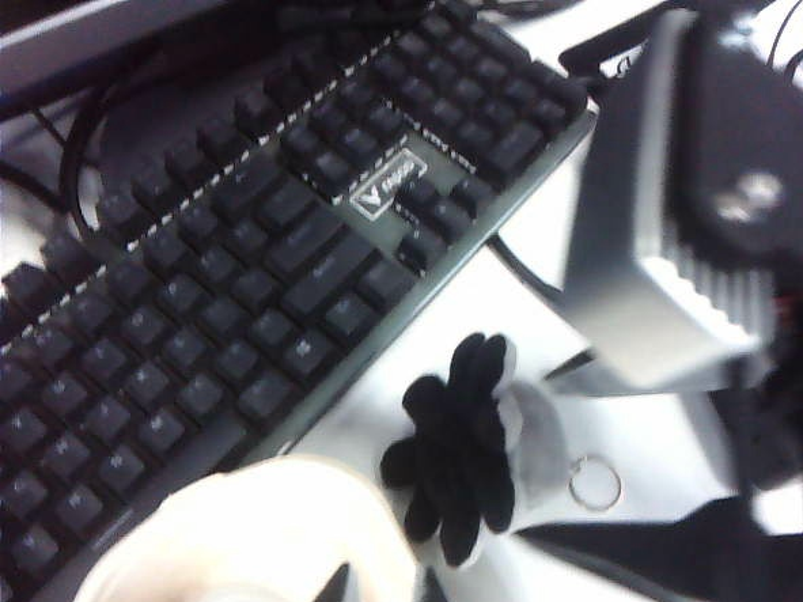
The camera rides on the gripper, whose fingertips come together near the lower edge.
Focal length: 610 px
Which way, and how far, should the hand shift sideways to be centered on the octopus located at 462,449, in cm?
1.4 cm to the right
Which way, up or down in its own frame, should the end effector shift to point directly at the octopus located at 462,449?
down
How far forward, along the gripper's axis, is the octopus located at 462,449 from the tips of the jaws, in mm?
123 mm
